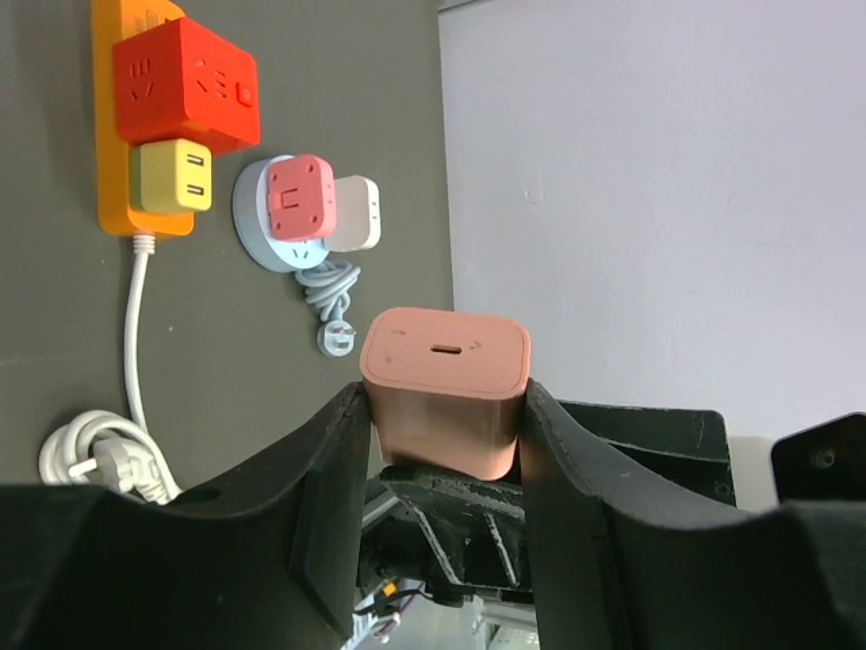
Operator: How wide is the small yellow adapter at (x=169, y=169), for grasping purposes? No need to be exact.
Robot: 5 centimetres
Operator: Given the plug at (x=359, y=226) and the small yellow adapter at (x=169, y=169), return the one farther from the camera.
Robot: the plug
